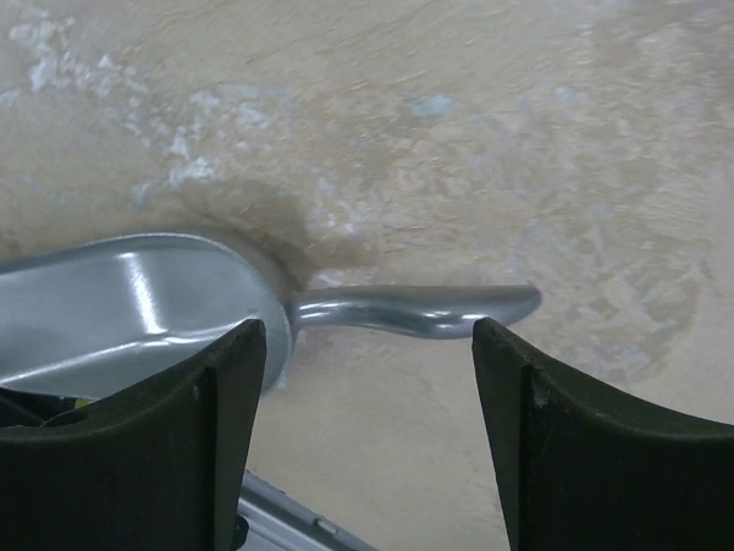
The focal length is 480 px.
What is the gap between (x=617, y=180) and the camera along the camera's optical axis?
20.0cm

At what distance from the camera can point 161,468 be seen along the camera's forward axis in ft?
0.25

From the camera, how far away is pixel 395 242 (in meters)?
0.21

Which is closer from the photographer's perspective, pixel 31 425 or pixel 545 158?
pixel 545 158

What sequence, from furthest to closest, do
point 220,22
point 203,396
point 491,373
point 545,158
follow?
point 545,158 > point 220,22 > point 491,373 > point 203,396

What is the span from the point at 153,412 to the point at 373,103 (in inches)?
5.75

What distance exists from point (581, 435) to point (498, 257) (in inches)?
5.87

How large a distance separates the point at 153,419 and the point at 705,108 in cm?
22.1

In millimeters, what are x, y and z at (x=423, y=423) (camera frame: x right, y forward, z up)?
(30, 255, -79)

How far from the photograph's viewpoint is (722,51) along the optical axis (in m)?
0.18

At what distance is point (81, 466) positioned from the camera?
2.21 inches

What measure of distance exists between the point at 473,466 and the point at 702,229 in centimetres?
16.7

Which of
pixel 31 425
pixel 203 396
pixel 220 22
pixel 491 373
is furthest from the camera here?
pixel 31 425

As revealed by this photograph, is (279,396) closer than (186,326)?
No

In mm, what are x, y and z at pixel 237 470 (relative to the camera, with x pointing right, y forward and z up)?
(-32, 119, -49)

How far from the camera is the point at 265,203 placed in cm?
20.5

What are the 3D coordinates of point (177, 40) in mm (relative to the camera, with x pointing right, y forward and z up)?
(-71, 179, 88)

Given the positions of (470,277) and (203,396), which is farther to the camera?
(470,277)

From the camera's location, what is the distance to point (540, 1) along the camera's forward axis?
17.2 cm

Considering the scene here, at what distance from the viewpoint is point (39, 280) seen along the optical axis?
0.19m

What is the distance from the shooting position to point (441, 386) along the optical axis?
0.805ft

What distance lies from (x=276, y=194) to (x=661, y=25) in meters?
0.16

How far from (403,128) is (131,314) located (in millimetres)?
133
